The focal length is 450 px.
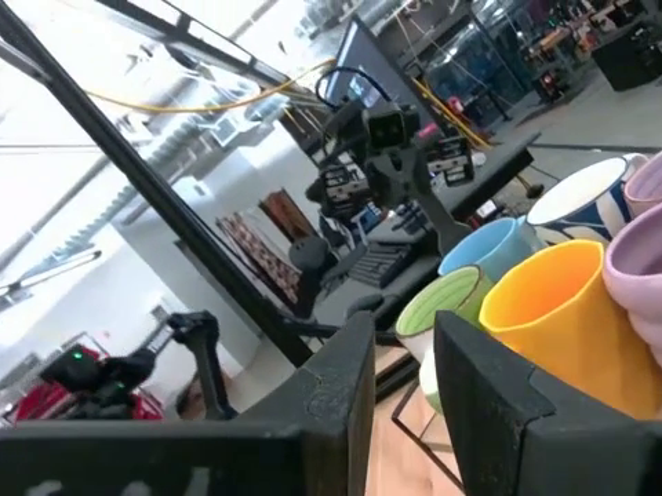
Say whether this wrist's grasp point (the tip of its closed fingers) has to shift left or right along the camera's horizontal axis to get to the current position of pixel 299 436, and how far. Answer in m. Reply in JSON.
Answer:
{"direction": "left", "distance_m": 0.022}

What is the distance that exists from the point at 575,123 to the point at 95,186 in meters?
5.325

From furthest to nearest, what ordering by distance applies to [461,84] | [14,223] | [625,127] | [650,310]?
[461,84] → [14,223] → [625,127] → [650,310]

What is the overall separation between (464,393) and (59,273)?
234.62 inches

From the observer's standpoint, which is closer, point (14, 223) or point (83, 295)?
point (14, 223)

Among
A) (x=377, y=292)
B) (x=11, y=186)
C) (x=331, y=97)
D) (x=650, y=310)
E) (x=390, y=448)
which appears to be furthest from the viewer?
(x=11, y=186)

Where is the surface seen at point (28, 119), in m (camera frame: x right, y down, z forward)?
(-2.380, -1.020, 3.711)

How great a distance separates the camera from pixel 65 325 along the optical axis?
206.99 inches

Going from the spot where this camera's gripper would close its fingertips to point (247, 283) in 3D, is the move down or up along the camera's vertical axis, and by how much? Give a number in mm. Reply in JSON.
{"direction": "down", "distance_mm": 46}

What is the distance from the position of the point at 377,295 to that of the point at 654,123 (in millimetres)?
3480

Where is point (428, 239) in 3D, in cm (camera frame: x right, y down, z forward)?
(25.6, -2.4, 115.4)

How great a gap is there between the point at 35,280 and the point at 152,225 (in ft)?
4.355

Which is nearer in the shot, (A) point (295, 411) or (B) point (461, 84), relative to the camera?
(A) point (295, 411)

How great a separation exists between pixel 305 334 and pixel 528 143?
0.810 m

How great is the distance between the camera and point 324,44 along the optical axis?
4.831 meters

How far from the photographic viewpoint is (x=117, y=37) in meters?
3.604

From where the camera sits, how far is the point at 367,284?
1.408 m

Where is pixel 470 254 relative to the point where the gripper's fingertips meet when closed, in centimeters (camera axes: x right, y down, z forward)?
(12.6, -1.3, 34.4)

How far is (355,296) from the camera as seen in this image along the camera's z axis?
4.598ft

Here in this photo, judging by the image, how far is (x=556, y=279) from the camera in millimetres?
306

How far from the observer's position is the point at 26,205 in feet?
14.990

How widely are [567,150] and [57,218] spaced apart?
5.339m

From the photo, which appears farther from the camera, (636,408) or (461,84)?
(461,84)

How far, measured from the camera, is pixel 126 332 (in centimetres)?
539.1

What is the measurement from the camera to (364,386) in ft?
0.264

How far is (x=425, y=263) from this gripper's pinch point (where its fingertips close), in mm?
1094

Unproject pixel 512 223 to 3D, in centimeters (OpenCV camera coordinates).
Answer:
(17.1, -2.3, 40.9)
